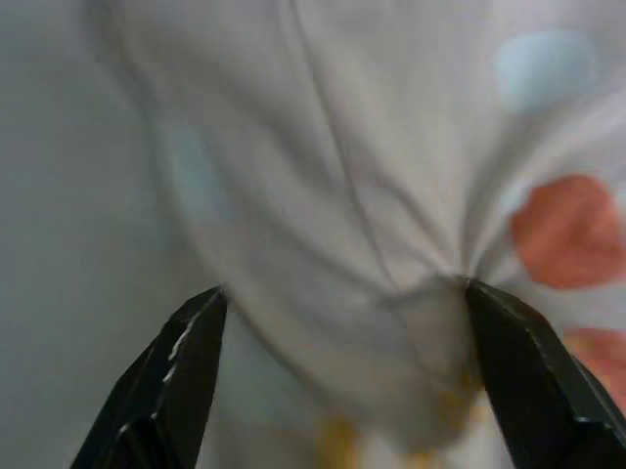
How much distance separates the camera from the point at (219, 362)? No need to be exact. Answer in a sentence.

The camera is separated from the point at (219, 362) by 11 centimeters.

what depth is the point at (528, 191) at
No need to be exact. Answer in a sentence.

The camera sees the point at (528, 191) at a depth of 10 centimeters.

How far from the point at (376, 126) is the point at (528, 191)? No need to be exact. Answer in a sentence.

The point at (376, 126) lies at a distance from the point at (528, 191) of about 4 centimeters.

